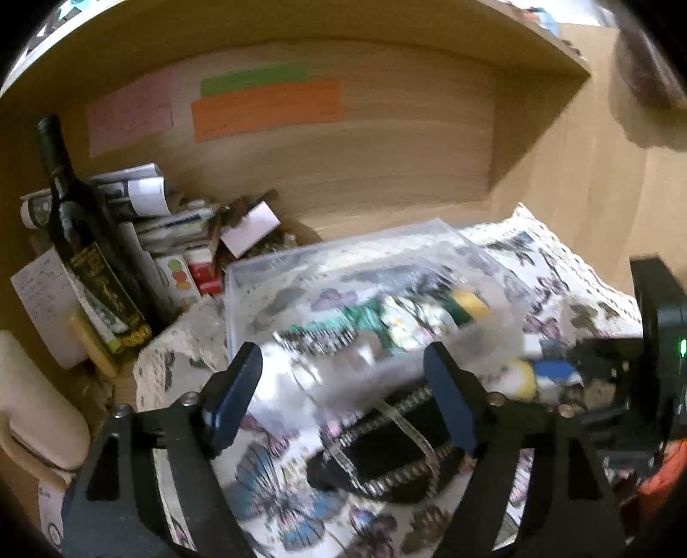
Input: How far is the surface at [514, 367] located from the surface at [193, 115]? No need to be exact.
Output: 0.44 m
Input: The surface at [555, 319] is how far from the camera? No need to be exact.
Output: 0.24 m
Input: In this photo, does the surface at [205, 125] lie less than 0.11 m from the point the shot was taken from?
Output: no
